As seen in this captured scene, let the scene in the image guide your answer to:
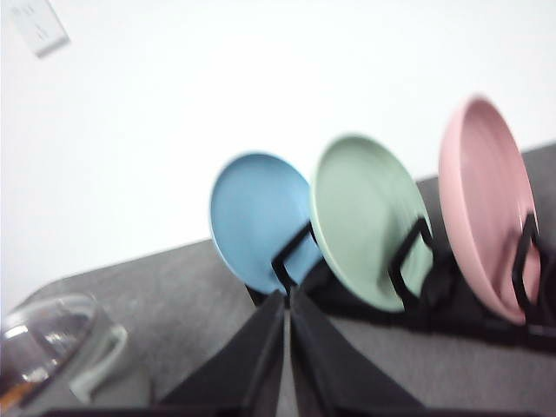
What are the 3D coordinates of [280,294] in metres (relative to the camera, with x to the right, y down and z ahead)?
(-0.002, 0.027, 0.123)

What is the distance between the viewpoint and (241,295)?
614 millimetres

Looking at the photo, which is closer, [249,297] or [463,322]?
[463,322]

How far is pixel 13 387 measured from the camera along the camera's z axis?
18.63 inches

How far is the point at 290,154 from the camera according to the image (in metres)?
0.780

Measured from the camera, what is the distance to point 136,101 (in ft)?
2.606

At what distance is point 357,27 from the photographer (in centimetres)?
66.2

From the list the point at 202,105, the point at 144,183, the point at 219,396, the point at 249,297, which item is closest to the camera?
the point at 219,396

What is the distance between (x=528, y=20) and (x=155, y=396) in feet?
2.488

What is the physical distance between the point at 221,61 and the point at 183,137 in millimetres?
175

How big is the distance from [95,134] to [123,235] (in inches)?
9.75

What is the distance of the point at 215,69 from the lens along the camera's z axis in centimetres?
73.7

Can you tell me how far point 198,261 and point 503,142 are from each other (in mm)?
584

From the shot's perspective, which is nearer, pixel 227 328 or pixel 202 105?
pixel 227 328

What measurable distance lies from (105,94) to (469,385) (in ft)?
2.613

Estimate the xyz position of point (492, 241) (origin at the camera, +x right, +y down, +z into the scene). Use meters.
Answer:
(0.208, 0.035, 0.397)

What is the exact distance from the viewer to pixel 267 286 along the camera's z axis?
1.704 ft

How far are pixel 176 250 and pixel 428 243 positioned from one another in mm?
604

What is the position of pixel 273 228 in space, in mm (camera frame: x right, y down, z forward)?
(-18, 32, 575)

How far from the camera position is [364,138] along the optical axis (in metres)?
0.472

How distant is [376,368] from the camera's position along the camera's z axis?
0.080 m

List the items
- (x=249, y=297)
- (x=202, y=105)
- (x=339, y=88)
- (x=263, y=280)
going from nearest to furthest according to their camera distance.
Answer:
(x=263, y=280)
(x=249, y=297)
(x=339, y=88)
(x=202, y=105)

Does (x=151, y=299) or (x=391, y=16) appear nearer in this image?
(x=391, y=16)
